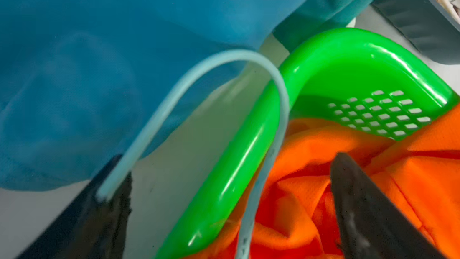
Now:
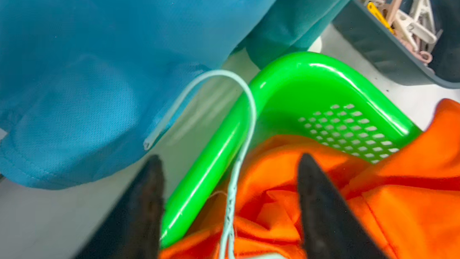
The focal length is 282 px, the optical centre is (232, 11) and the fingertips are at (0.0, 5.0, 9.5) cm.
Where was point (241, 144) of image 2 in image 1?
[272, 142]
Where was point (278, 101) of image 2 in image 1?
[310, 86]
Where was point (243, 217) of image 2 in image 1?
[259, 223]
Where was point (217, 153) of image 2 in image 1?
[245, 153]
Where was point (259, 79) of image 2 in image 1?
[291, 61]
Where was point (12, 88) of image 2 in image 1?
out of view
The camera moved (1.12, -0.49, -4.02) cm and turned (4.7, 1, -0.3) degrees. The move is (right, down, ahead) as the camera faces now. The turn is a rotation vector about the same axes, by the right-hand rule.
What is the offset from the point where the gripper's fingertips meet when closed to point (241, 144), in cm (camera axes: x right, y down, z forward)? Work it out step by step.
In image 1: (272, 142)
Lens distortion: small
Corrected for the turn = (272, 142) rotated by (-4.7, -1, 0.3) degrees = (268, 171)
Parallax in x = 268 − 241 = 27 px
Pixels from centre = 268 − 232 = 36 px
Depth = (focal length × move right − pixels from centre × move ahead) / parallax = (282 × 1.12 − 36 × (-4.02)) / 27 = (315.84 − (-144.72)) / 27 = 460.56 / 27 = 17.1 cm
Right of the camera ≈ 0.5 cm
Down from the camera ≈ 7.6 cm
From the fingertips = (right, down, depth) − fingertips = (0.5, 7.6, 17.1) − (0.0, 5.0, 9.5) = (0.5, 2.6, 7.6) cm
If I closed now, would that point be between the fingertips? no
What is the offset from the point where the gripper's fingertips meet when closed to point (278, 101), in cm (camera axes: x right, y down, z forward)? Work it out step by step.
In image 1: (310, 86)
Lens distortion: small
Corrected for the turn = (310, 86) rotated by (-4.7, -1, 0.3) degrees = (306, 111)
Parallax in x = 306 − 278 = 28 px
Pixels from centre = 306 − 232 = 74 px
Depth = (focal length × move right − pixels from centre × move ahead) / parallax = (282 × 1.12 − 74 × (-4.02)) / 28 = (315.84 − (-297.48)) / 28 = 613.32 / 28 = 21.9 cm
Right of the camera ≈ 3.6 cm
Down from the camera ≈ 6.5 cm
From the fingertips = (right, down, depth) − fingertips = (3.6, 6.5, 21.9) − (0.0, 5.0, 9.5) = (3.6, 1.5, 12.4) cm
If I closed now, would that point be between the fingertips? no
